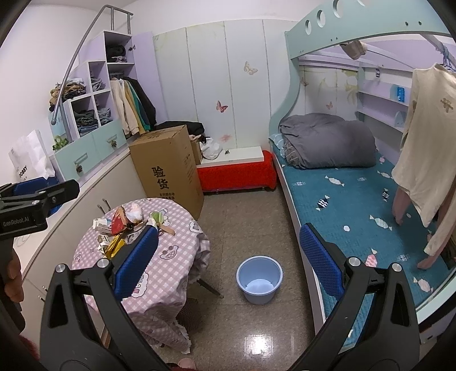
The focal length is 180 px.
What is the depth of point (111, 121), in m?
1.180
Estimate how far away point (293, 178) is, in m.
1.267
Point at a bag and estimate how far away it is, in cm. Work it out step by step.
Location: (211, 149)
Opposite edges: (201, 142), (218, 155)
Size in the image = sqrt((218 - 201)^2 + (155 - 142)^2) = 21 px
Actual size: about 22.3 cm
Distance from the camera = focal length * actual size / size in the image = 180 * 22.3 / 21 = 191.1 cm
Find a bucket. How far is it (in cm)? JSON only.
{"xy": [260, 274], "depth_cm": 98.2}
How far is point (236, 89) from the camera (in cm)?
168.5
